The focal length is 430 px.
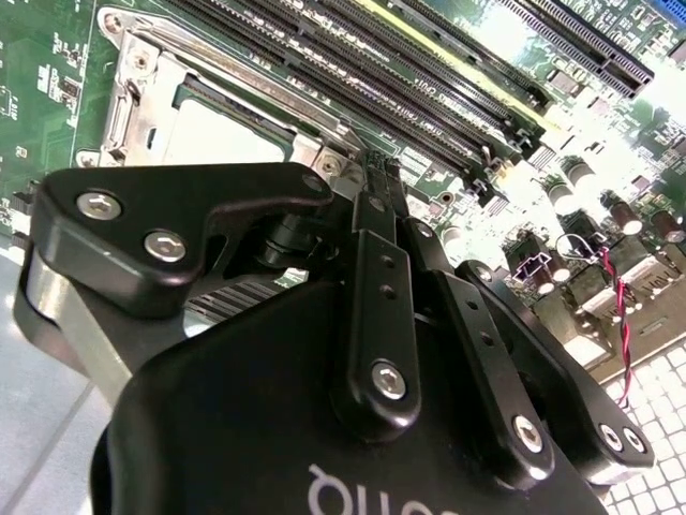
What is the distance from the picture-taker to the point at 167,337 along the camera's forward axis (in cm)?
7.2

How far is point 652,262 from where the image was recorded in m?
0.15

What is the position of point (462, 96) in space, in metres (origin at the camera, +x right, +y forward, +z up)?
(0.039, 0.136, 0.051)

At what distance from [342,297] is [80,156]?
13.8cm

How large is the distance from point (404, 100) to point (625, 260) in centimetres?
10.4

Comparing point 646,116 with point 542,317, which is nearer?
point 646,116

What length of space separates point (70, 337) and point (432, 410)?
6.6 centimetres

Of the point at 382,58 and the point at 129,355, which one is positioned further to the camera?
the point at 382,58

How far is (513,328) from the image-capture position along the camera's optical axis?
0.11 metres

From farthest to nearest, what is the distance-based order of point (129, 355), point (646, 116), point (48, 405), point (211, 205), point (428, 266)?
1. point (48, 405)
2. point (646, 116)
3. point (428, 266)
4. point (211, 205)
5. point (129, 355)

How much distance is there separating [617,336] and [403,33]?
0.14 metres

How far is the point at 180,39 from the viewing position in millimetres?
134

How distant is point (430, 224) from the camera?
0.556ft

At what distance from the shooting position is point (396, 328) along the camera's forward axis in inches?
3.12

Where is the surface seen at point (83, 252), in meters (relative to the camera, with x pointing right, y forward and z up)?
(-0.042, 0.068, 0.001)

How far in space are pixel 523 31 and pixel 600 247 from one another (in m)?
0.08

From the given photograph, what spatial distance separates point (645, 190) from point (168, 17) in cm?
17.3

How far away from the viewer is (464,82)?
0.435ft

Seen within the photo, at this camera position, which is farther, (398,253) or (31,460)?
(31,460)

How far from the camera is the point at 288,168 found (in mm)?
117

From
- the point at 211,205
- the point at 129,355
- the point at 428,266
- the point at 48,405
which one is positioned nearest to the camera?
the point at 129,355

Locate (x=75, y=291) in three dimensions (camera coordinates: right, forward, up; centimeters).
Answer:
(-4.4, 7.0, -0.6)

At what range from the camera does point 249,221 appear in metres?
0.10
